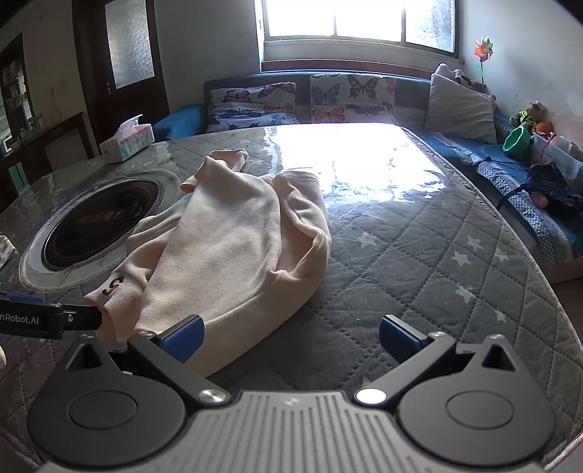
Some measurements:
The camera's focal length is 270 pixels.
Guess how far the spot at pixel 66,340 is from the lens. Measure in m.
Somewhere near 0.173 meters.
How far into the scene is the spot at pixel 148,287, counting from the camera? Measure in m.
About 0.175 meters.
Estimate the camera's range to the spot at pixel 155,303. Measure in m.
Its depth is about 0.166 meters.
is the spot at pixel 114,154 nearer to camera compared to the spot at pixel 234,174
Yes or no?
no
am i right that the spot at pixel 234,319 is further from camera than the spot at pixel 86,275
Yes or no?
no
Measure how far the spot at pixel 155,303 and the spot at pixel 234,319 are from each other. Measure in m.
Straight line: 0.057 meters.
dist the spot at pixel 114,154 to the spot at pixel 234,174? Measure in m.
Around 0.433 meters.
